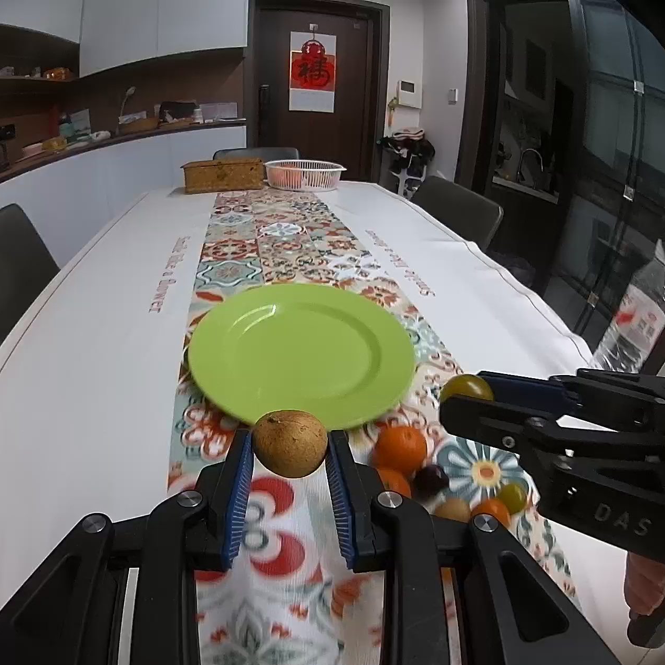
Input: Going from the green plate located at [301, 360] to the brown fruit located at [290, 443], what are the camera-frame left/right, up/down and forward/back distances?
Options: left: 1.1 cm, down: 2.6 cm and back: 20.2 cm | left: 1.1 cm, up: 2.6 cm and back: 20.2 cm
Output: left: 1.1 cm, down: 2.6 cm and back: 20.2 cm
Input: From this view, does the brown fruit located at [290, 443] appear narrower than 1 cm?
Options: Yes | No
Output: No
